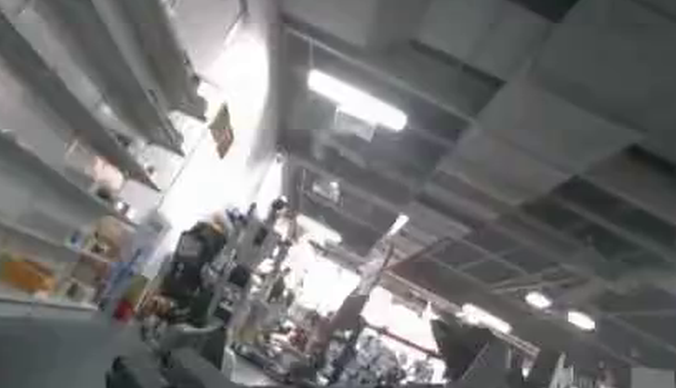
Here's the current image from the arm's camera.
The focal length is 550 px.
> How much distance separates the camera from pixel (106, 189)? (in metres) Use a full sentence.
The range from the camera to pixel (106, 189) is 3.73 m.
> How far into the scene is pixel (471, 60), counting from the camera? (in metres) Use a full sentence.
In camera coordinates, pixel (471, 60) has a depth of 5.58 m.
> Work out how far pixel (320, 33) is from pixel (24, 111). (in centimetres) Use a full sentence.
Measured point to point, pixel (320, 33) and pixel (24, 111) are 418 cm apart.
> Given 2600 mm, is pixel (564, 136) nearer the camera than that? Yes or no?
no
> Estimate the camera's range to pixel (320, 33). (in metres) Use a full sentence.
The z-distance from the camera to pixel (320, 33) is 6.18 m.
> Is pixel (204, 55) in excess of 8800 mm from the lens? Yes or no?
no
